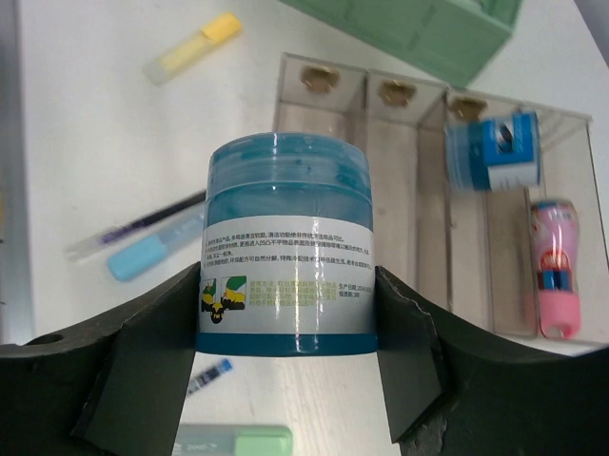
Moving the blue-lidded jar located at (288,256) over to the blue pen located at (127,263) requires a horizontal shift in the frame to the left.
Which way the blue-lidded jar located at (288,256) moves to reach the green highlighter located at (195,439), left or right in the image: left.
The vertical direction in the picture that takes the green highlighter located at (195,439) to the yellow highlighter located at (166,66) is up.
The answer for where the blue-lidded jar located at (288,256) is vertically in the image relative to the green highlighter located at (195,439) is up.
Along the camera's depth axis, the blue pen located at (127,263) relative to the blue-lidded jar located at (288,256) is farther.
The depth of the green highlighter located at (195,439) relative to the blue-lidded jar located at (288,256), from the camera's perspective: farther.
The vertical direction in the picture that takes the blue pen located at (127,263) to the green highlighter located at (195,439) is down.
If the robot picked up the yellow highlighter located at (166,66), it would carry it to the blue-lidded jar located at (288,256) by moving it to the right in the frame.
